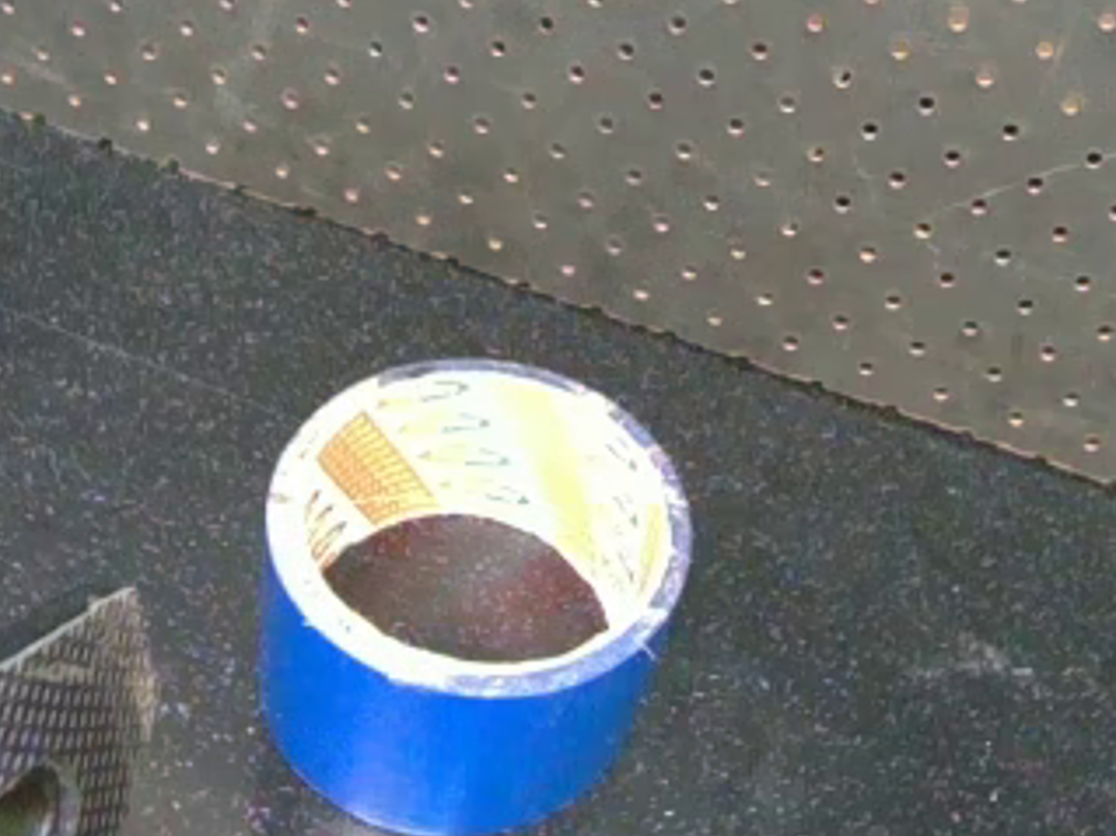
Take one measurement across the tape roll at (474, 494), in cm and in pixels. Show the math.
True size ≈ 7.9 cm
Edge pixels: (268, 594), (674, 605)
Apparent size = √((674 − 268)² + (605 − 594)²) = 406 px
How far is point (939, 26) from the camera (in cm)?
32.5
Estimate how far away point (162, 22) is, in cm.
37.5
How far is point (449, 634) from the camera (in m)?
0.273
